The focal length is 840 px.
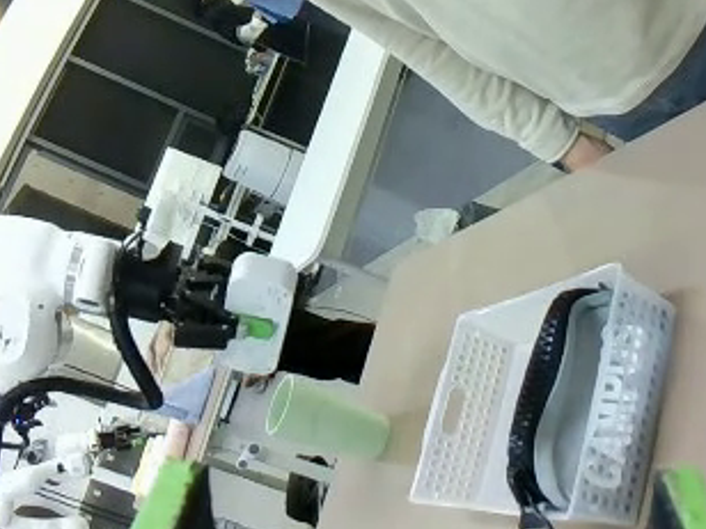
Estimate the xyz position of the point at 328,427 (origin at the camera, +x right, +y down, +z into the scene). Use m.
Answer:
(-0.034, 0.226, 1.144)

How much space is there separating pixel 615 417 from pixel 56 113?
476.5 cm

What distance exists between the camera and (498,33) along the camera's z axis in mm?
778

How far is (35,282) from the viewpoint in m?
0.804

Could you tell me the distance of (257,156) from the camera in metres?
3.801

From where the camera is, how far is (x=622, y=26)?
28.39 inches

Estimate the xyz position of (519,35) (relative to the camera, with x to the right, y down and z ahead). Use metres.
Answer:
(0.159, -0.219, 0.769)

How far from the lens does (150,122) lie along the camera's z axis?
488.9cm

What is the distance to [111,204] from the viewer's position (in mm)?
4905

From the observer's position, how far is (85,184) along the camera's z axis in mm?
4880

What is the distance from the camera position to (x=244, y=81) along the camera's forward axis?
4931mm

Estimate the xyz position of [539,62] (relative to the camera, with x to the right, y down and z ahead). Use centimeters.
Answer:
(18.5, -19.9, 79.9)

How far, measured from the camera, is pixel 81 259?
81.1 cm

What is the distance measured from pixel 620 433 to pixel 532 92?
43.9 centimetres
